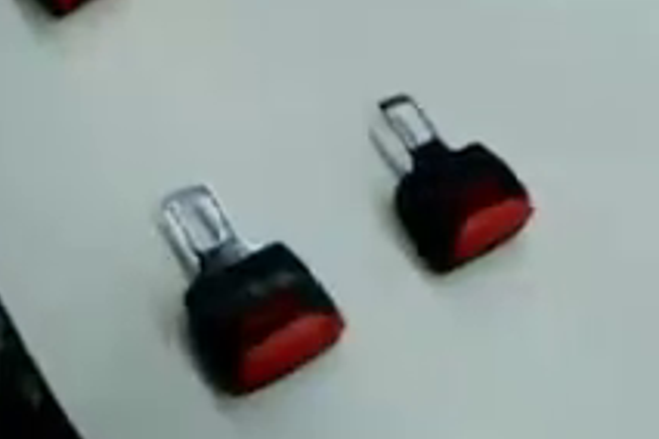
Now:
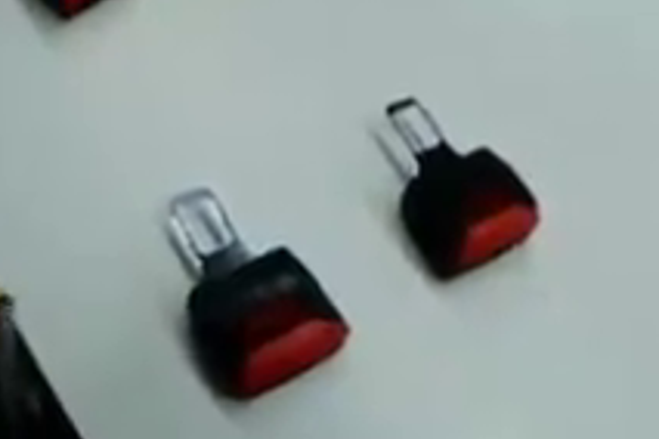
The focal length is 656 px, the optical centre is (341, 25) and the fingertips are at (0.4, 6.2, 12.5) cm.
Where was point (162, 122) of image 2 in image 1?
[158, 115]
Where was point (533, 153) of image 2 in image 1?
[522, 144]
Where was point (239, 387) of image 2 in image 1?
[237, 383]
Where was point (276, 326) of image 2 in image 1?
[273, 321]
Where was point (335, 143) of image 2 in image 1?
[332, 141]
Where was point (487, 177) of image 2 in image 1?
[479, 171]
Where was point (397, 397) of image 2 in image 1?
[396, 391]
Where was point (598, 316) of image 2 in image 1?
[604, 313]
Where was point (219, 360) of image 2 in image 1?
[217, 356]
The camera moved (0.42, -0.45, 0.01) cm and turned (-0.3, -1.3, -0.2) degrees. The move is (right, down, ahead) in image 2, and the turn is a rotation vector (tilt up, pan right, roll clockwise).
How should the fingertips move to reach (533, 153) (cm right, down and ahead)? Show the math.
Same point in image 1: (522, 144)
Lens distortion: too large to triangulate
Depth ≈ 31.8 cm
Right of the camera ≈ 9.7 cm
Down from the camera ≈ 6.5 cm
Offset = (right, down, depth) − fingertips = (9.7, 6.5, 31.8) − (0.4, 6.2, 12.5) = (9.3, 0.3, 19.3) cm
Between the fingers? no
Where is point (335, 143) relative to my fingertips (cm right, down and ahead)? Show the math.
Same point in image 1: (332, 141)
Lens distortion: too large to triangulate
Depth ≈ 30.4 cm
Right of the camera = (x − centre x) × depth / focal length = (335 − 341) × 30.4 / 656 = -0.3 cm
Down from the camera = (y − centre y) × depth / focal length = (143 − 25) × 30.4 / 656 = 5.5 cm
Offset = (right, down, depth) − fingertips = (-0.3, 5.5, 30.4) − (0.4, 6.2, 12.5) = (-0.7, -0.7, 17.9) cm
Between the fingers? no
